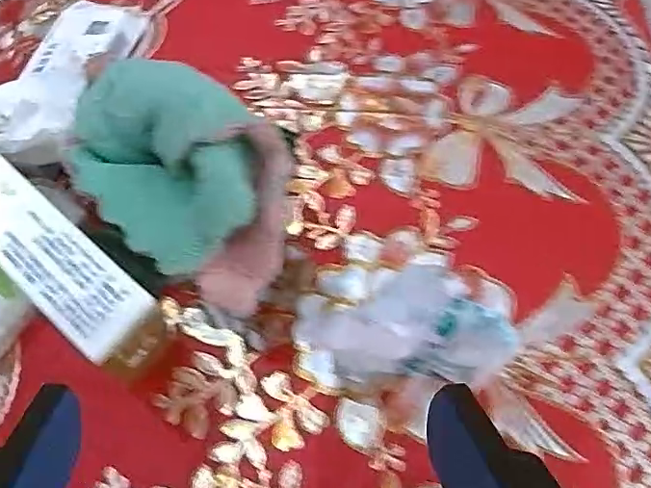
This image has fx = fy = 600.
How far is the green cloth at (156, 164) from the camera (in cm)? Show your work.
True size ≈ 6.5 cm
Edges: (101, 217), (232, 94)
Size in pixels = √((232 - 101)² + (217 - 94)²) = 180 px
Depth = focal length · true size / size in pixels = 600 · 6.5 / 180 = 21.7 cm
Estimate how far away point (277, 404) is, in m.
0.20
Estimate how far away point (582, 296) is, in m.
0.19
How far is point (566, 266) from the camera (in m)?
0.20
